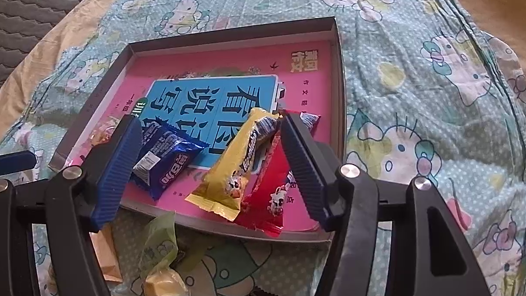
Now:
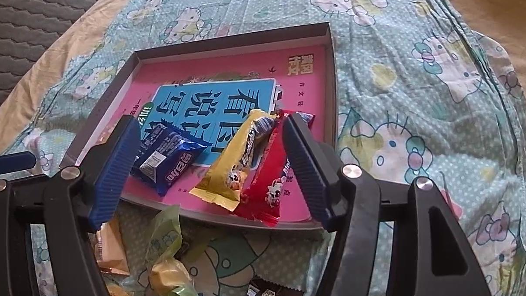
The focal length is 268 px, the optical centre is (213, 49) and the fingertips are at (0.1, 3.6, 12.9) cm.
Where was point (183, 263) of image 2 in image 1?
[179, 273]
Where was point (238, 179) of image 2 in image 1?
[238, 186]
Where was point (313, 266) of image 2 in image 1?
[317, 277]
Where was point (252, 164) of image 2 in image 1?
[253, 168]
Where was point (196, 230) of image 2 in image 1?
[192, 238]
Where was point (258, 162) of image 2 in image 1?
[260, 165]
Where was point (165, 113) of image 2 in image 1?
[160, 110]
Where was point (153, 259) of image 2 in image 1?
[147, 268]
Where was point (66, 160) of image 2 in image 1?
[56, 158]
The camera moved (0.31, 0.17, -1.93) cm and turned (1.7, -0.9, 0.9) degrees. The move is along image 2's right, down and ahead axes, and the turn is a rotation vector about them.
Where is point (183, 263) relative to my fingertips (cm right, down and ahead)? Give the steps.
Match in image 1: (179, 273)
Lens distortion: too large to triangulate
Depth by eye ≈ 16.9 cm
Right of the camera ≈ -2.4 cm
Down from the camera ≈ 17.8 cm
From the fingertips = (right, down, depth) - fingertips = (-2.4, 17.8, 16.9) - (0.1, 3.6, 12.9) = (-2.5, 14.2, 4.0) cm
Between the fingers? no
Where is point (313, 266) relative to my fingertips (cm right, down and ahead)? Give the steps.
Match in image 1: (317, 277)
Lens distortion: too large to triangulate
Depth by eye ≈ 13.2 cm
Right of the camera ≈ 7.1 cm
Down from the camera ≈ 15.3 cm
From the fingertips = (right, down, depth) - fingertips = (7.1, 15.3, 13.2) - (0.1, 3.6, 12.9) = (7.0, 11.7, 0.3) cm
Between the fingers? no
